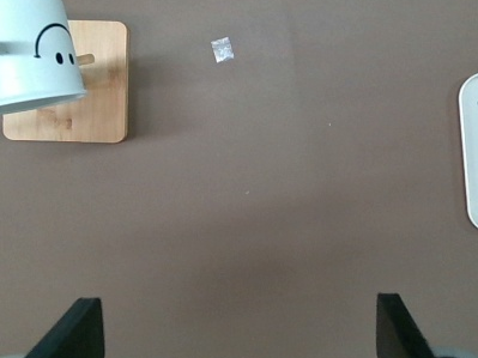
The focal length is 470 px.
Query: Based on the wrist camera, what up or down move of the end effector aligns it with the cup at (11,52)? Use meters. Use signs: + is up.
Result: 0.104
Query: The gripper needs to line up with the cup at (11,52); what side-to-side move does that take? Use meters. Use signs: + is right.
Result: -0.179
